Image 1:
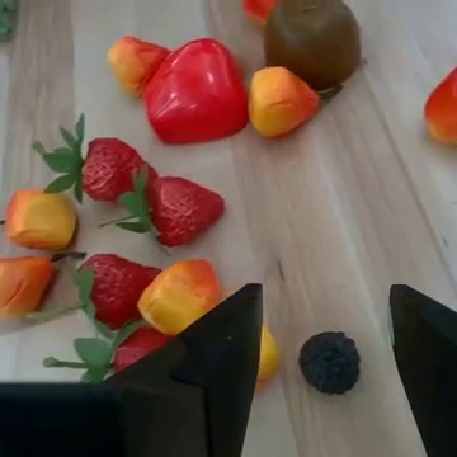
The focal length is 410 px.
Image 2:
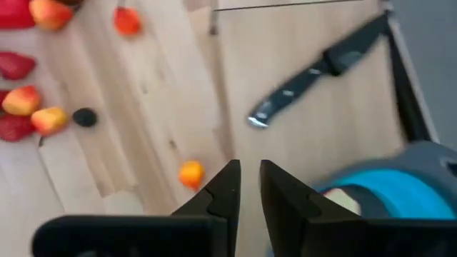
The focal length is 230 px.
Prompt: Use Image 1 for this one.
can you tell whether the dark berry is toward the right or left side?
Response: right

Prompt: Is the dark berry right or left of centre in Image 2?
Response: left

